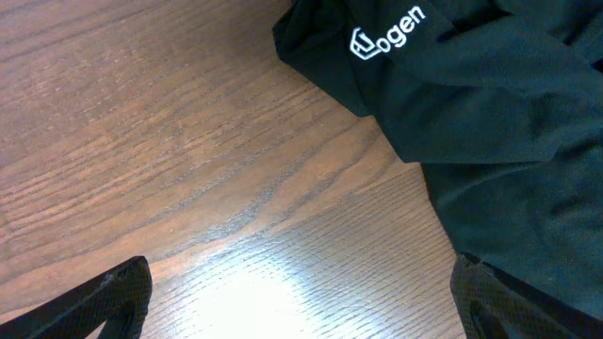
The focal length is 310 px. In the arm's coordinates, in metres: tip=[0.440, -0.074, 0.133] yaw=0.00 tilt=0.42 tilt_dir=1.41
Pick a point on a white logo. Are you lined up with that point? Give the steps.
White logo: pixel (365, 48)
Spot straight below the gripper: (286, 211)
Error right in the image ≈ 0.050 m
Error up in the image ≈ 0.113 m
Image right, in the arm's axes = (cos(yaw), sin(yaw)) = (cos(0.00), sin(0.00)) = (1.000, 0.000)
Image up, in the arm's axes = (-sin(yaw), cos(yaw)) = (0.000, 1.000)
Move = error right · image right + error up · image up = 0.050 · (1.000, 0.000) + 0.113 · (0.000, 1.000) = (0.050, 0.113) m
Goal = tip + move = (0.440, -0.074) + (0.050, 0.113) = (0.490, 0.039) m
Length of the move = √(0.050² + 0.113²) = 0.124 m
Lined up (within 0.02 m)? 0.124 ≥ 0.02, so no
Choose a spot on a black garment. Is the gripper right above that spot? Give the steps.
Black garment: pixel (480, 95)
Spot straight below the gripper: (286, 211)
Error right in the image ≈ 0.131 m
Error up in the image ≈ 0.085 m
Image right, in the arm's axes = (cos(yaw), sin(yaw)) = (cos(0.00), sin(0.00)) = (1.000, 0.000)
Image up, in the arm's axes = (-sin(yaw), cos(yaw)) = (0.000, 1.000)
Move = error right · image right + error up · image up = 0.131 · (1.000, 0.000) + 0.085 · (0.000, 1.000) = (0.131, 0.085) m
Goal = tip + move = (0.440, -0.074) + (0.131, 0.085) = (0.571, 0.011) m
Length of the move = √(0.131² + 0.085²) = 0.156 m
Lined up (within 0.02 m)? 0.156 ≥ 0.02, so no
